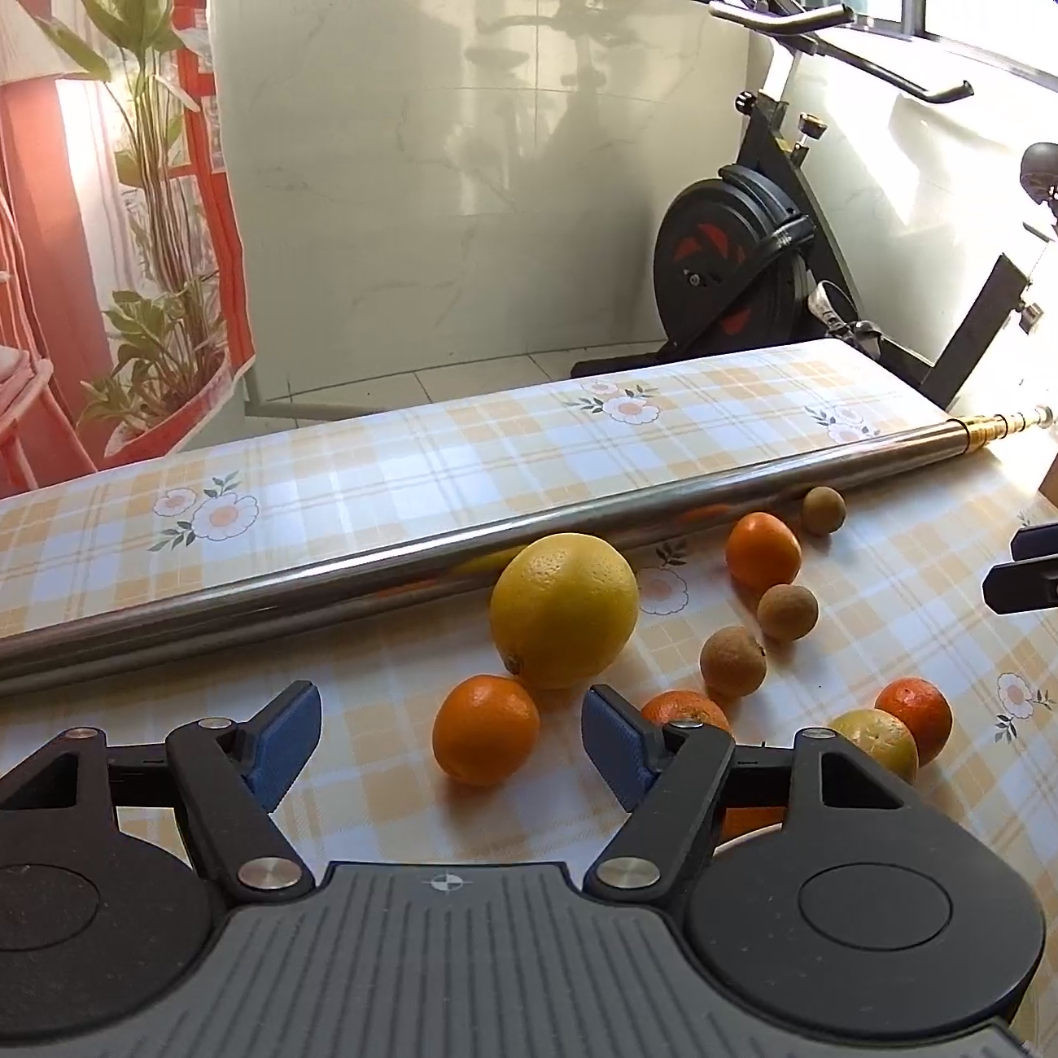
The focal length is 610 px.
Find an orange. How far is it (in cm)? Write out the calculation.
Position in the image: (489, 721)
Endpoints: (467, 783), (503, 677)
Apparent span = sqrt((503 - 467)^2 + (783 - 677)^2) = 112 px
True span: about 3.9 cm
Distance from the camera = focal length * true span / apparent span = 610 * 3.9 / 112 = 21.2 cm
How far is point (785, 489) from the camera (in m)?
0.298
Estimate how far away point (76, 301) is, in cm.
62.7
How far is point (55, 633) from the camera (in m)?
0.225
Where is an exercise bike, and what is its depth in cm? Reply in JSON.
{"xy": [751, 269], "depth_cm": 97.4}
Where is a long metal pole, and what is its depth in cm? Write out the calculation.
Position in the image: (448, 563)
Endpoints: (422, 538), (436, 598)
Apparent span = sqrt((436 - 422)^2 + (598 - 538)^2) = 62 px
True span: about 2.6 cm
Distance from the camera = focal length * true span / apparent span = 610 * 2.6 / 62 = 25.6 cm
